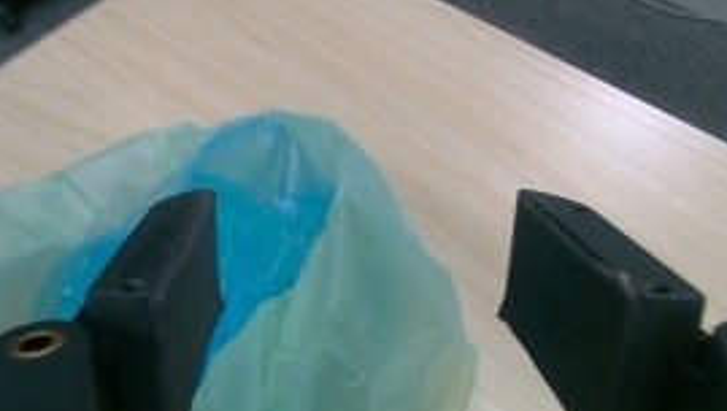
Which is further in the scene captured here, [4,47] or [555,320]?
[4,47]

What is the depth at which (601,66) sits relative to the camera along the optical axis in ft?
4.231

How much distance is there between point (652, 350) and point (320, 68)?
32.9 cm

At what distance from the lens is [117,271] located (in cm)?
7.3

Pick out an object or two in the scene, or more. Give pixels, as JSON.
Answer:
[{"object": "green bag", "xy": [347, 369]}, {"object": "blue bag", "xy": [258, 193]}]

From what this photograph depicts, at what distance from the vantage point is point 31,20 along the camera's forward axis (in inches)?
49.20

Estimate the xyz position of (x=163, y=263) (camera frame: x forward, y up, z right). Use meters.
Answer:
(0.075, -0.008, -0.026)

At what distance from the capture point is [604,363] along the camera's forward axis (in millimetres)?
78

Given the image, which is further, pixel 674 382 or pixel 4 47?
pixel 4 47

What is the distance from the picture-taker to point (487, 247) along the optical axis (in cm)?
31.9

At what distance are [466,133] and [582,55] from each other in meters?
1.064

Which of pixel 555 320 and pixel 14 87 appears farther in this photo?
pixel 14 87

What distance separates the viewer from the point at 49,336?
64 millimetres

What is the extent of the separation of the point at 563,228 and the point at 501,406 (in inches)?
8.31

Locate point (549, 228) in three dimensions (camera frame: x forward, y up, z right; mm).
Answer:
(91, -3, 28)

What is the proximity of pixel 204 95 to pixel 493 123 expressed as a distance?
0.588ft

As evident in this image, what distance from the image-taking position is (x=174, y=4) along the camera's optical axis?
40.2cm

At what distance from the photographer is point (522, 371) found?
28.7 centimetres
